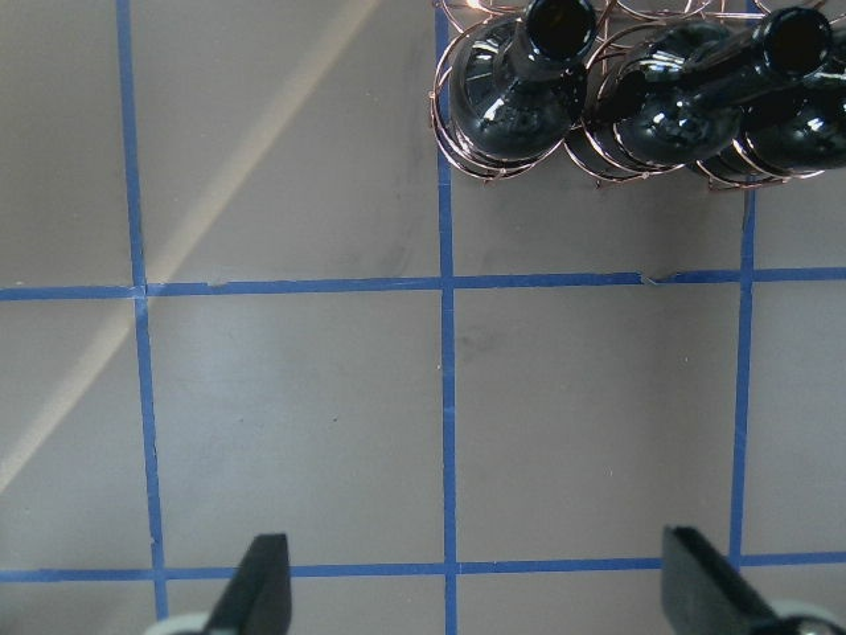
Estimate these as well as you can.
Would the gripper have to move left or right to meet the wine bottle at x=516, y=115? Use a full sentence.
The lateral correction needed for the wine bottle at x=516, y=115 is to the right.
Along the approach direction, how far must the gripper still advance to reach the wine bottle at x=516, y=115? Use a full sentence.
Along the tool axis, the wine bottle at x=516, y=115 sits beyond the tool tip by 157 millimetres.
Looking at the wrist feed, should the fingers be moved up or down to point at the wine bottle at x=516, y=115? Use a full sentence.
In this camera frame, the fingers aim at the wine bottle at x=516, y=115 once they move up.
